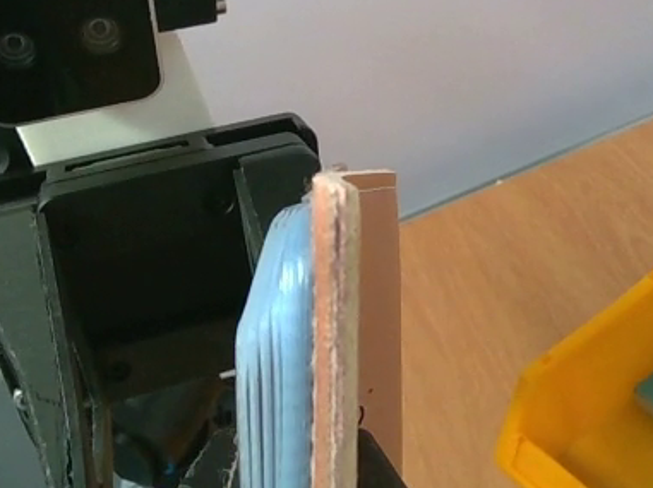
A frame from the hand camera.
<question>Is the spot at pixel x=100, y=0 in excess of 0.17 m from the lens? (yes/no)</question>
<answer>no</answer>
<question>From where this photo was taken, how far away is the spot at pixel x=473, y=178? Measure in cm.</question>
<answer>77.5</answer>
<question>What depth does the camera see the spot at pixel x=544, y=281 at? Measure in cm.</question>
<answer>56.4</answer>
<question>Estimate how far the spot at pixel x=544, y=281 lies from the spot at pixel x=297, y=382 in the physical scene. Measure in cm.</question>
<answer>53.4</answer>
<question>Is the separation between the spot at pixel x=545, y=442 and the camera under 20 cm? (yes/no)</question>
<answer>no</answer>
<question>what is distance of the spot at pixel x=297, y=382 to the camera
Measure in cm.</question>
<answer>6.2</answer>
